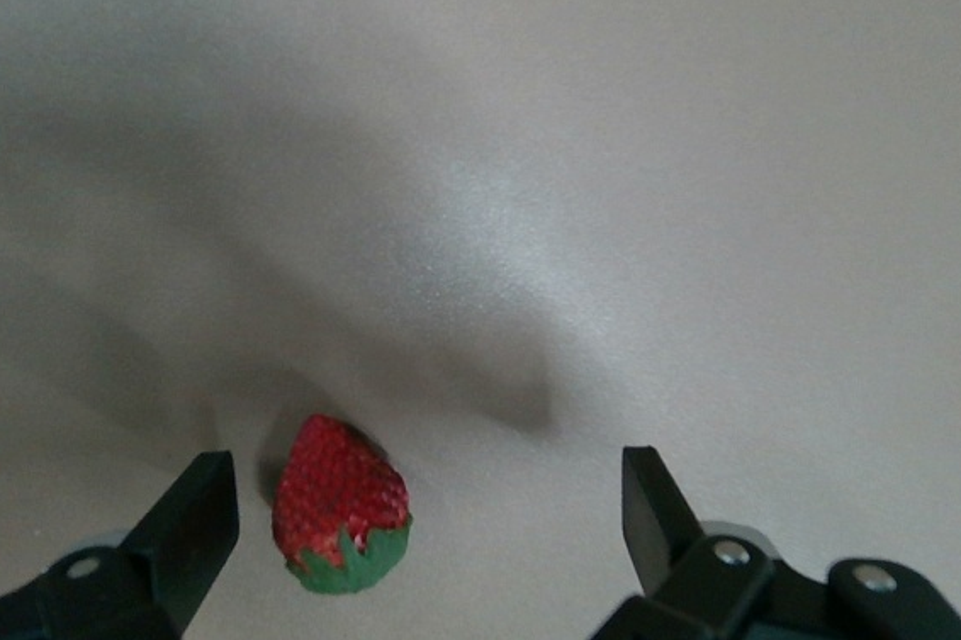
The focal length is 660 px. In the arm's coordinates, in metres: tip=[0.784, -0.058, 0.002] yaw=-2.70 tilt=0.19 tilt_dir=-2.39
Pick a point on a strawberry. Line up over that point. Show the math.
Strawberry: pixel (340, 518)
Going straight down, the gripper lands at: (429, 471)
Offset right in the image: about -0.023 m
Offset up in the image: about 0.001 m
Image right, in the arm's axes = (cos(yaw), sin(yaw)) = (cos(-2.70), sin(-2.70)) = (-0.904, -0.427)
Image up, in the arm's axes = (-sin(yaw), cos(yaw)) = (0.427, -0.904)
Move = offset right * image right + offset up * image up = -0.023 * (-0.904, -0.427) + 0.001 * (0.427, -0.904) = (0.021, 0.009) m
Target = tip + move = (0.784, -0.058) + (0.021, 0.009) = (0.805, -0.049) m
Distance to move = sqrt(0.021^2 + 0.009^2) = 0.023 m
Already lined up (within 0.02 m)? 0.023 >= 0.02, so no
